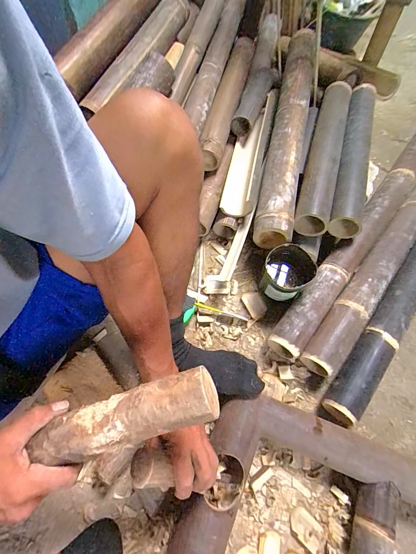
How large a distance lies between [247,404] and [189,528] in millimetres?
196

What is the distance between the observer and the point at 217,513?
42.4cm

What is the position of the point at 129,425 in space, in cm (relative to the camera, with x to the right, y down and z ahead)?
(-7.9, 14.8, 27.6)

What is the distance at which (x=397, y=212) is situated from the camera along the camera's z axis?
0.690 metres

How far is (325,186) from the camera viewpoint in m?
0.626

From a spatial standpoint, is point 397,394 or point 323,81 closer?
point 397,394

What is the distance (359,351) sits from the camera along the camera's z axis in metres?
0.569

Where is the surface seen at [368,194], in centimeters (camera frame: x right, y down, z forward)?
(41.6, -21.3, 71.5)

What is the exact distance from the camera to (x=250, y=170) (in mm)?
781

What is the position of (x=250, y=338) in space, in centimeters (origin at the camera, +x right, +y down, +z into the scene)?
(9.4, 13.7, 61.3)

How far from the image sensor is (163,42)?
3.009ft

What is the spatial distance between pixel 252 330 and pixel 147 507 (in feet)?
1.231

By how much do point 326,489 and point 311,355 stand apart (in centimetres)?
23.6

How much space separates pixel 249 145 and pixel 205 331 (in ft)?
1.651

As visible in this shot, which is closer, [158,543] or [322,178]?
[158,543]

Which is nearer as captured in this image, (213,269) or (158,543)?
(158,543)

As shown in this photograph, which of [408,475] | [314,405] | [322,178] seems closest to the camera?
[408,475]

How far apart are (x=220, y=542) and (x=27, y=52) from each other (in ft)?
1.923

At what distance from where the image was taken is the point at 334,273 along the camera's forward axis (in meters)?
0.603

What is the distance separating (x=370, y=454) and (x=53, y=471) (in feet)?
1.527

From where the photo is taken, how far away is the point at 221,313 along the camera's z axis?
0.627 metres

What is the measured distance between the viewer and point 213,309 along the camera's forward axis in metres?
0.624

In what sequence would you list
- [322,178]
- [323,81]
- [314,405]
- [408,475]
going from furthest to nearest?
1. [323,81]
2. [322,178]
3. [314,405]
4. [408,475]
